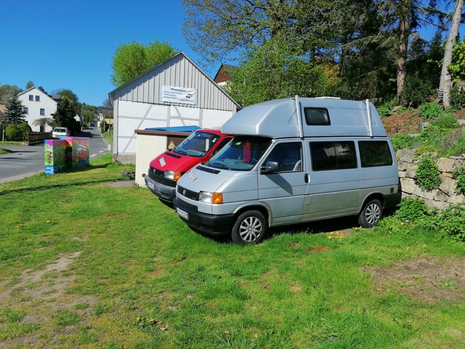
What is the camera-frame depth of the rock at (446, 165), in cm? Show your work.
Edge pixels: (437, 162), (455, 162)
Real span parallel to the image plane ≈ 36.6 cm
Span in pixels = 455 − 437 = 18 px
Focal length ≈ 340 px
Depth = focal length × real span / span in pixels = 340 × 36.6 / 18 = 691.3 cm
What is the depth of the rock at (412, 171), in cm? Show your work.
Edge pixels: (411, 164), (411, 178)
Real span parallel to the image plane ≈ 31.3 cm
Span in pixels = 178 − 164 = 14 px
Depth = focal length × real span / span in pixels = 340 × 31.3 / 14 = 760.1 cm
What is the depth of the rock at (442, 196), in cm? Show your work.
Edge pixels: (434, 196), (449, 196)
Real span parallel to the image plane ≈ 28.6 cm
Span in pixels = 449 − 434 = 15 px
Depth = focal length × real span / span in pixels = 340 × 28.6 / 15 = 648.3 cm
